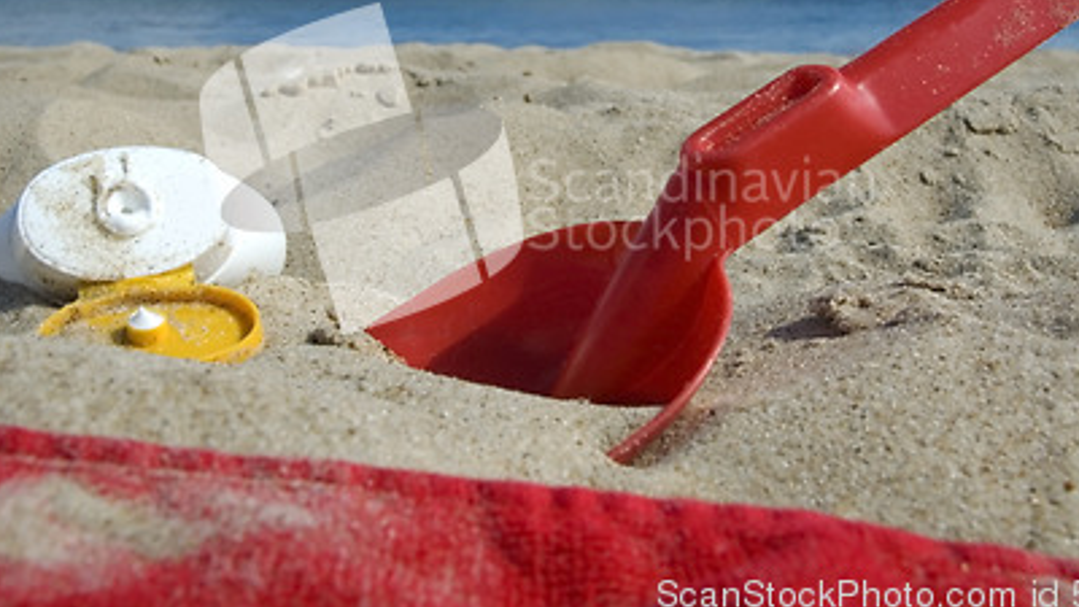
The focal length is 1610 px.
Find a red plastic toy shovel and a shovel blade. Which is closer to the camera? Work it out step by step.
Red plastic toy shovel: pixel (710, 200), depth ~ 35.4 cm
Shovel blade: pixel (551, 319), depth ~ 41.0 cm
Depths: 35.4 < 41.0
Closer to the camera: red plastic toy shovel
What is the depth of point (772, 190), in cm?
34.9
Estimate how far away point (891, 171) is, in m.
0.559
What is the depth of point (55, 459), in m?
0.270
